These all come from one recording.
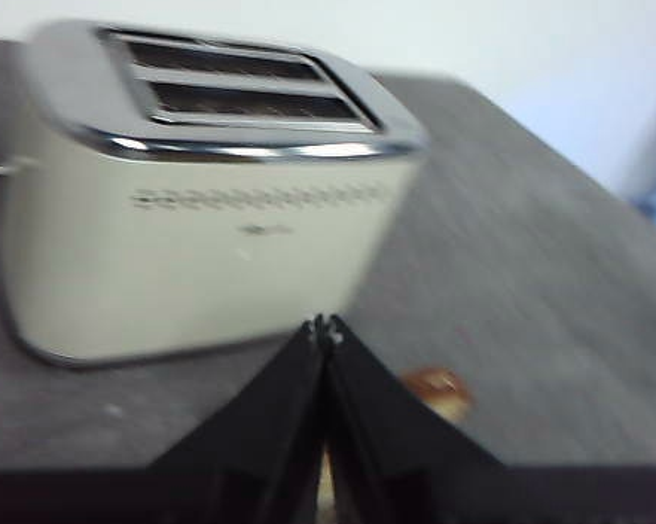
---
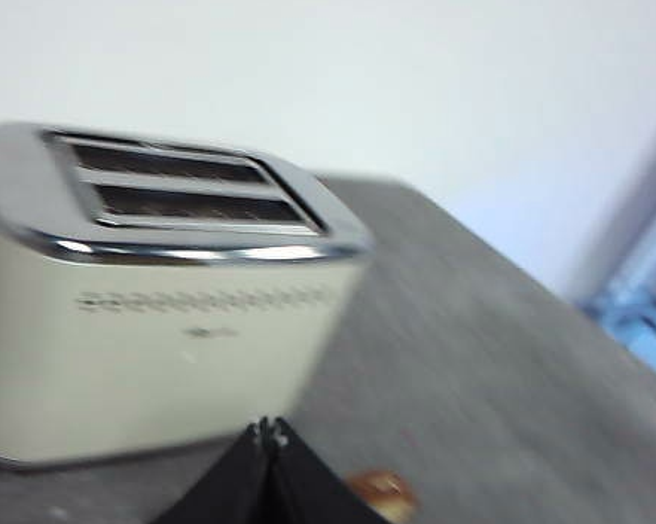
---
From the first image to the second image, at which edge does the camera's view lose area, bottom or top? Bottom.
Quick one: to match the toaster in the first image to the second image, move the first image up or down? Down.
